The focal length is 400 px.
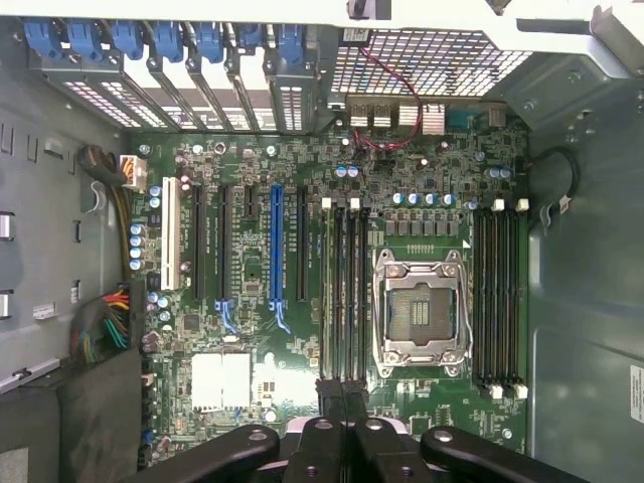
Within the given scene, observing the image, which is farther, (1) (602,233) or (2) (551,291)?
(2) (551,291)

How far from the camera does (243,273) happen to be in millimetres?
319

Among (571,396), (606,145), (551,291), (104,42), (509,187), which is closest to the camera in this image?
(104,42)

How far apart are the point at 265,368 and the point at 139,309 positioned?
0.108m

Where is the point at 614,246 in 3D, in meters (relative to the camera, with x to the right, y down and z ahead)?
(0.181, 0.000, 0.241)

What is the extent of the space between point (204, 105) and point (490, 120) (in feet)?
0.698

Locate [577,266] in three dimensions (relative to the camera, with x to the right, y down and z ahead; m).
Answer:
(0.180, 0.014, 0.276)

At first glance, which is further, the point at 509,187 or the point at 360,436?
the point at 509,187

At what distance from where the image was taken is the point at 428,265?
0.321 meters

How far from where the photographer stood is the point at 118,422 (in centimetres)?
25.7

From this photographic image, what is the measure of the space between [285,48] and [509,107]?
19.6 cm

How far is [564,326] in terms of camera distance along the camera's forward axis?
0.288 m

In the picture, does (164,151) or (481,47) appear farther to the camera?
(164,151)

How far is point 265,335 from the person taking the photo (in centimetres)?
31.9

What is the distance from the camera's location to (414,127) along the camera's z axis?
0.989ft

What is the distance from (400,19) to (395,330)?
0.225m

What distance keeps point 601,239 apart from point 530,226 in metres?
0.077

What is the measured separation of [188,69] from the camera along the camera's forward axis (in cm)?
21.2

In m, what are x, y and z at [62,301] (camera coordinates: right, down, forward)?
(-0.159, 0.034, 0.241)

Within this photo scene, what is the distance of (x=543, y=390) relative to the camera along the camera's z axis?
12.18 inches

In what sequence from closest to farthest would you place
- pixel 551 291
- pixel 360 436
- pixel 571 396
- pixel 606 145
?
pixel 360 436
pixel 606 145
pixel 571 396
pixel 551 291

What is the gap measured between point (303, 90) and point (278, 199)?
10.4cm

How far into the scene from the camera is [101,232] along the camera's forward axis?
28.5cm
